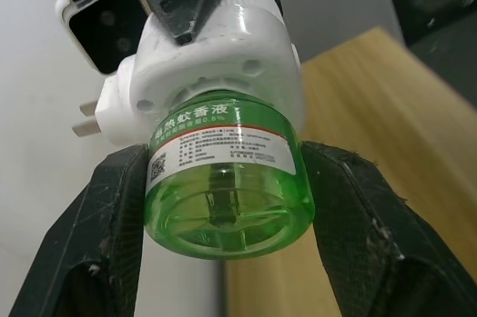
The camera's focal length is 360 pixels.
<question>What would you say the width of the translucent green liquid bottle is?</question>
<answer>Around 4 cm across.</answer>
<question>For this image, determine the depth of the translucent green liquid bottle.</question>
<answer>8 cm.</answer>
